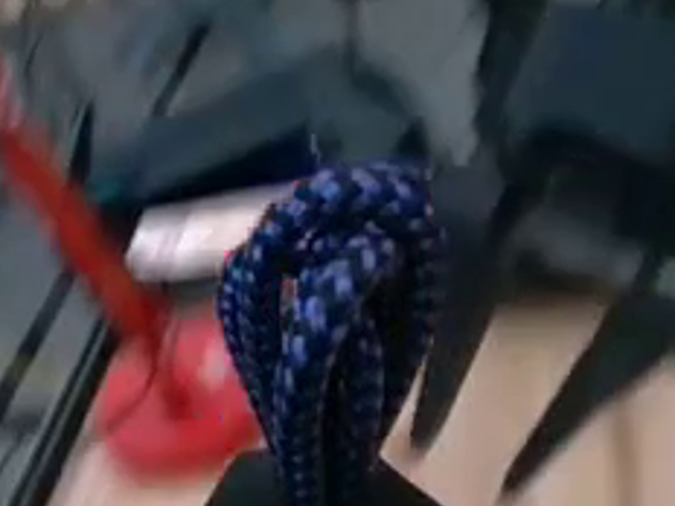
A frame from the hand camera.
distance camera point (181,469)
63.1 centimeters

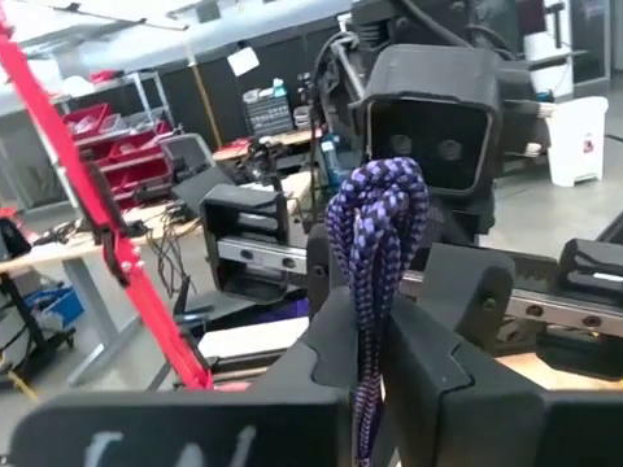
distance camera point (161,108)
487.6 centimeters

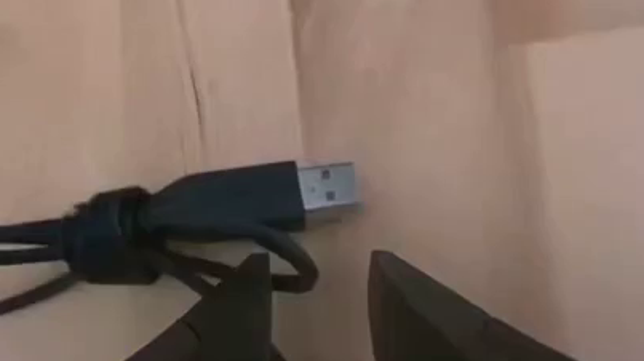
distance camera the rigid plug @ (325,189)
11.5 centimeters

